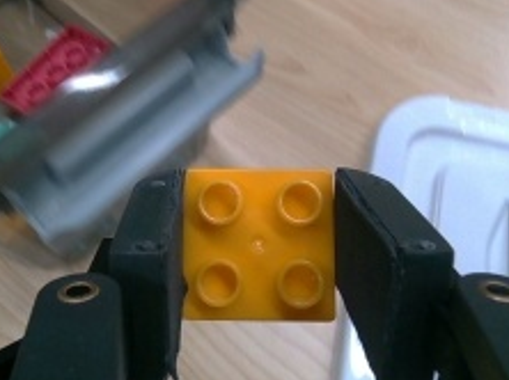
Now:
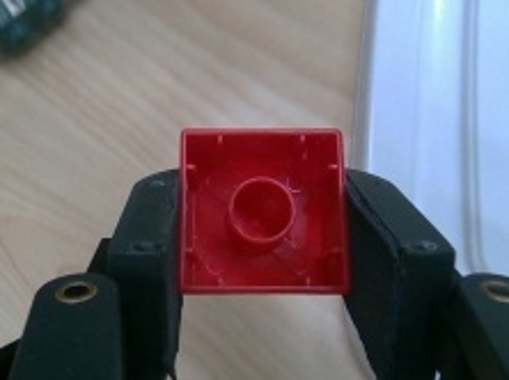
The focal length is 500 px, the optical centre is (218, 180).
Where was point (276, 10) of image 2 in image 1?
hidden
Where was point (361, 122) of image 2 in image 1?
[340, 344]
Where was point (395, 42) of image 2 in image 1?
hidden
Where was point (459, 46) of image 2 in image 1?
hidden
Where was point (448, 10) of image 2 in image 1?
hidden
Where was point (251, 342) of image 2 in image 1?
out of view
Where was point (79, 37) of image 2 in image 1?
hidden
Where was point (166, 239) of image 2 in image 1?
on the gripper
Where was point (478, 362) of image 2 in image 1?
on the gripper
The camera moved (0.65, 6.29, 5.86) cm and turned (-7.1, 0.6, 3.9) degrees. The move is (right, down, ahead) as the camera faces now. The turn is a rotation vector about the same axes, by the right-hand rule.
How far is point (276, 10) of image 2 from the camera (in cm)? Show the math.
Same point in image 1: hidden, so can't triangulate
Depth ≈ 20.0 cm
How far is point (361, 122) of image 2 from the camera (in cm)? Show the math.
Same point in image 1: (340, 344)
Lens distortion: small
With the camera's turn undone = (340, 344) rotated by (7.1, -0.6, -3.9) degrees = (339, 269)
Disparity in y = 269 − 122 = 147 px
Pixels from centre = 269 − 180 = 89 px
Depth = (focal length × move down − pixels from centre × move ahead) / disparity = (500 × 6.29 − 89 × 5.86) / 147 = (3145 − 521.54) / 147 = 2623.46 / 147 = 17.8 cm
